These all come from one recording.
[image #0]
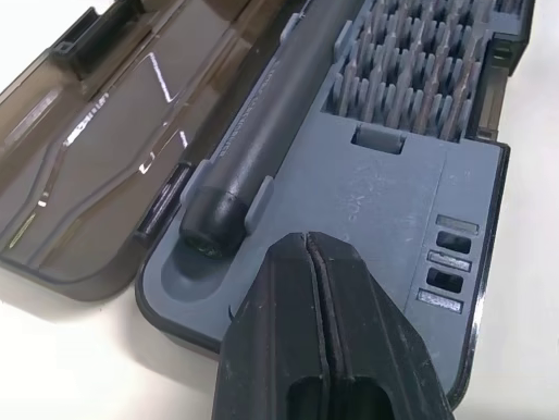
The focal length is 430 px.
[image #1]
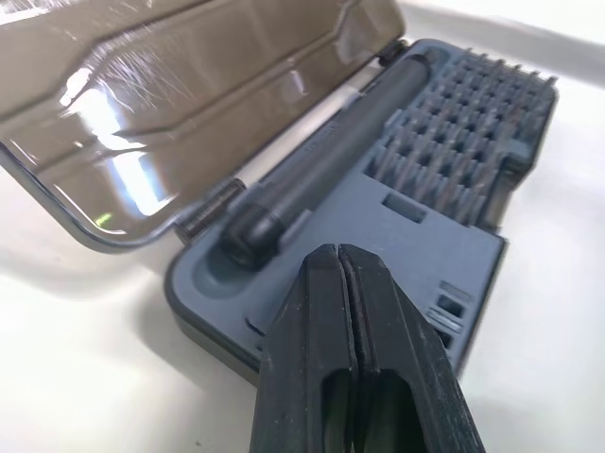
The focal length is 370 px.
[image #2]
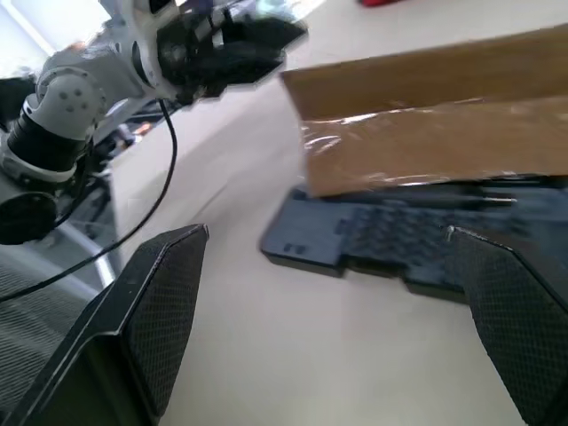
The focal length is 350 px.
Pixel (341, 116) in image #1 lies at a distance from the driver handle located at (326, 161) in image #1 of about three centimetres.
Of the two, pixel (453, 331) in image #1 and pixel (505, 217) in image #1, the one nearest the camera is pixel (453, 331) in image #1.
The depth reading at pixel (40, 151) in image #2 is thirty centimetres.
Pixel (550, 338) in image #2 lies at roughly six centimetres from the camera.
